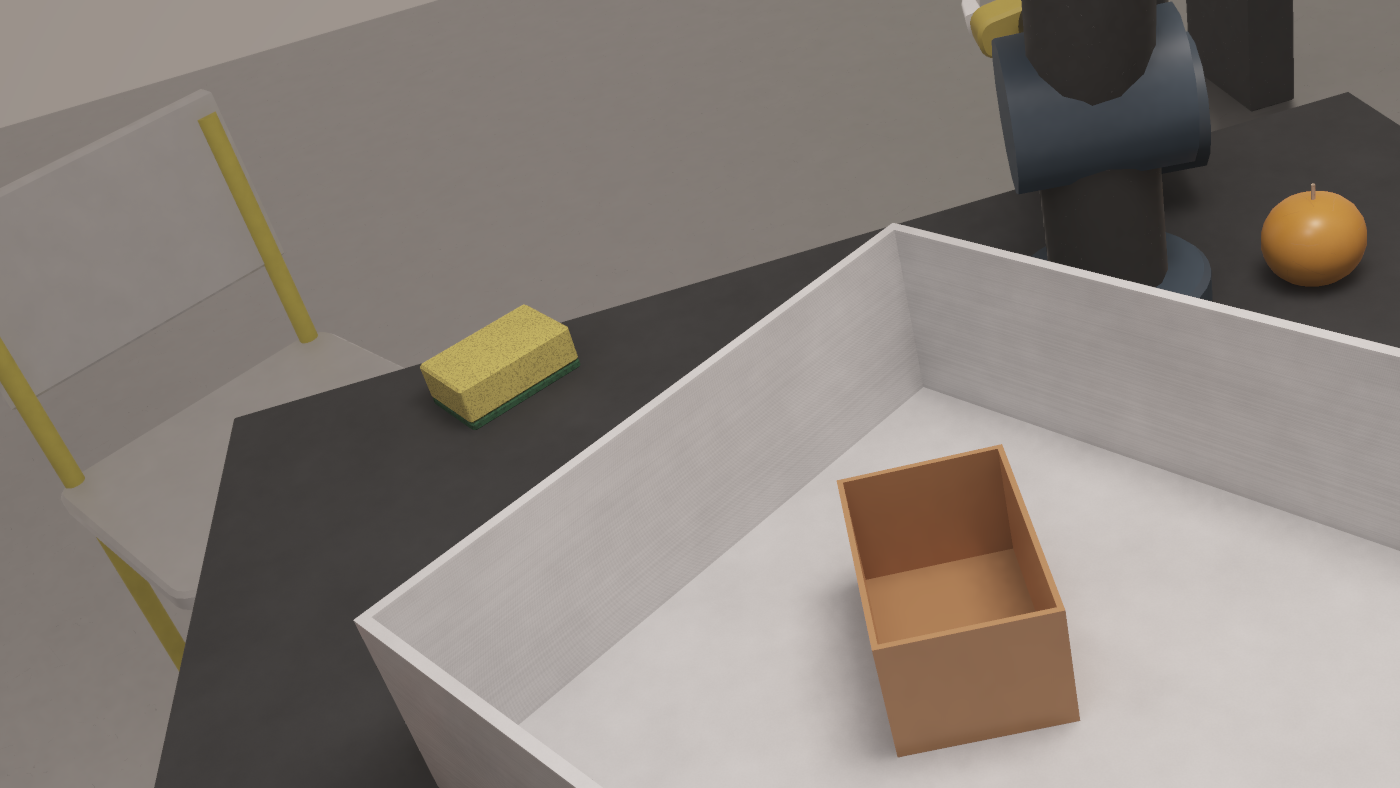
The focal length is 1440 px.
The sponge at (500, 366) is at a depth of 102 centimeters.
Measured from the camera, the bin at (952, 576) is 78 centimeters away.
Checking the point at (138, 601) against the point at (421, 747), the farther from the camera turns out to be the point at (138, 601).
